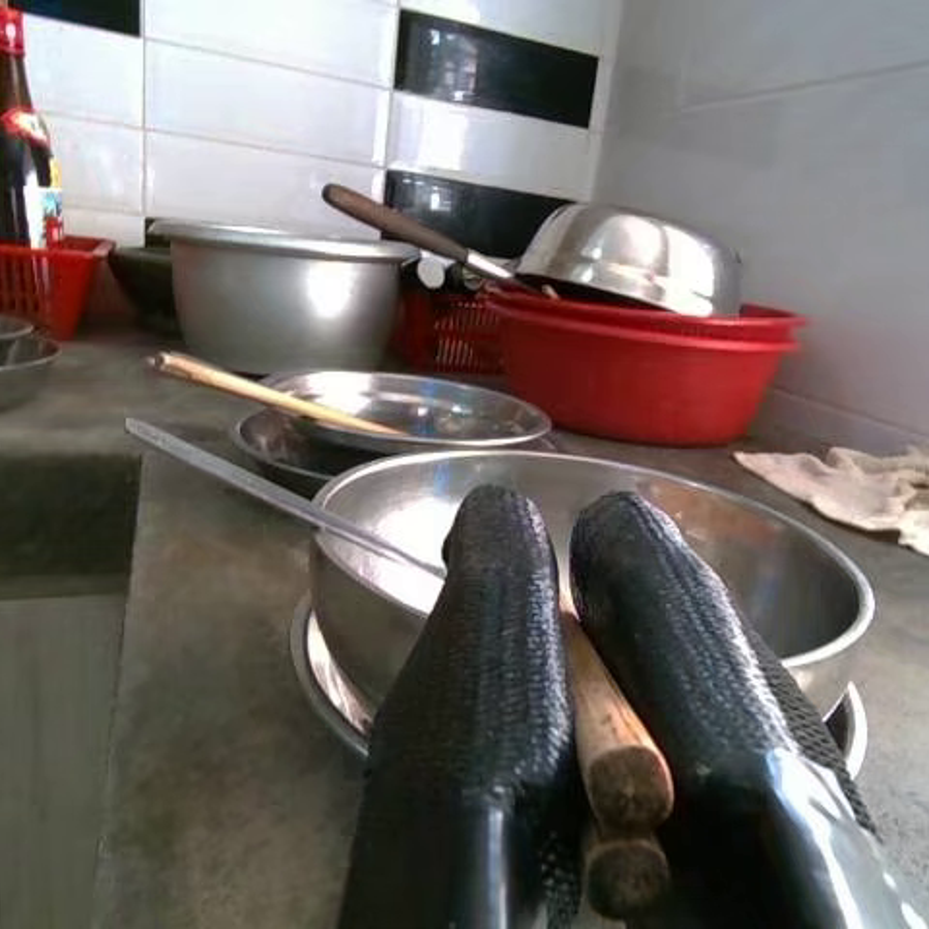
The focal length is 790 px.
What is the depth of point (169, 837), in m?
0.18
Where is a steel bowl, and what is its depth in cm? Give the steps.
Location: (269, 300)
Endpoints: (174, 292), (395, 315)
Apparent span = sqrt((395 - 174)**2 + (315 - 292)**2) = 222 px
Real span ~ 19.4 cm
Depth = focal length * real span / apparent span = 790 * 19.4 / 222 = 69.0 cm
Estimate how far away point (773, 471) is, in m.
0.59
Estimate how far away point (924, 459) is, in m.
0.60
